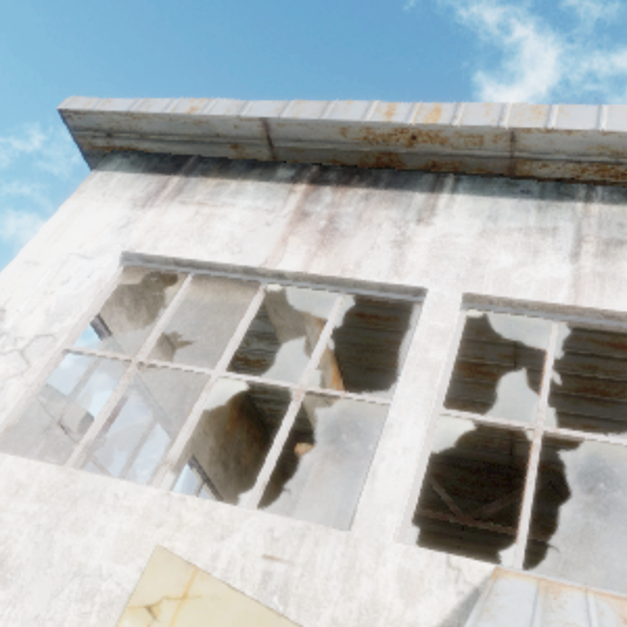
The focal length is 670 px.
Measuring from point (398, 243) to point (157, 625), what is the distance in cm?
514

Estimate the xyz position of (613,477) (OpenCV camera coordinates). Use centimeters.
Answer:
(567, 308, 1206)

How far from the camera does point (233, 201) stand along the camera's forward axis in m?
8.42

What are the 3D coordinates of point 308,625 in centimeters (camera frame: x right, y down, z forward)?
(-1, 223, 489)

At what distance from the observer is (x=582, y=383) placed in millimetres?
10273

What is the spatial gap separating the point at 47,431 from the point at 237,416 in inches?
194

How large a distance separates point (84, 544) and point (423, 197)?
194 inches

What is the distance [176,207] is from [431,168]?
320cm

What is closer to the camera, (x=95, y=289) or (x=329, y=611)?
(x=329, y=611)

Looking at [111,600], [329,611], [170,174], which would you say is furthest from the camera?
[170,174]

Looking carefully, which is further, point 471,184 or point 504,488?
point 504,488

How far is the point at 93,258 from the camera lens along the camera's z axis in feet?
27.0

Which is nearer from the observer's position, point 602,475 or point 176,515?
point 176,515

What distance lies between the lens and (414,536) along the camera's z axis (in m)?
17.0

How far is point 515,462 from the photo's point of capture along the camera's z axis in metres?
12.8

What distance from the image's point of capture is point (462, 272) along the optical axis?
22.4ft

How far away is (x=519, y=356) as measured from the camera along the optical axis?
10.3 m

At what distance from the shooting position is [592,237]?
6763 mm

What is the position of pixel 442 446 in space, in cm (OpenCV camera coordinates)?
(261, 262, 1317)

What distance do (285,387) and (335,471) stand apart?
4353 millimetres

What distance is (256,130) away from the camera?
861cm

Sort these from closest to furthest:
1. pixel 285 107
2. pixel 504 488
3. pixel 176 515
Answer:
pixel 176 515
pixel 285 107
pixel 504 488

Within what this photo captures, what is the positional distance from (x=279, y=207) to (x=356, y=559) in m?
4.42
